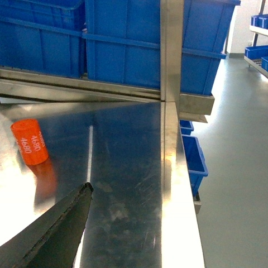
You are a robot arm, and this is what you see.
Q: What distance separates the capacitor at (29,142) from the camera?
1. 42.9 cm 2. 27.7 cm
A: 1.
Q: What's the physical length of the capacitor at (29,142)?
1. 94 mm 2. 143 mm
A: 1.
